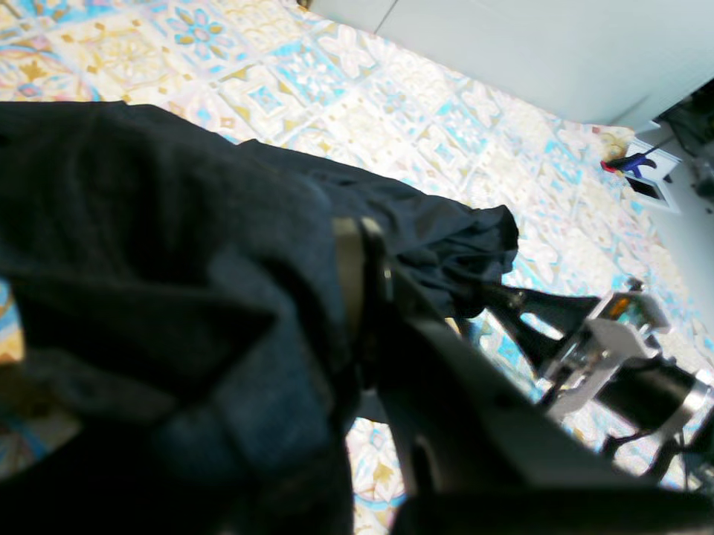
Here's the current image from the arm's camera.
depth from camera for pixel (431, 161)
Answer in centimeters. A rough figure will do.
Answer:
51
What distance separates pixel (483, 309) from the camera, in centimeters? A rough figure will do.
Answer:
38
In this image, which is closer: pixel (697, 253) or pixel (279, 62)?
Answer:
pixel (279, 62)
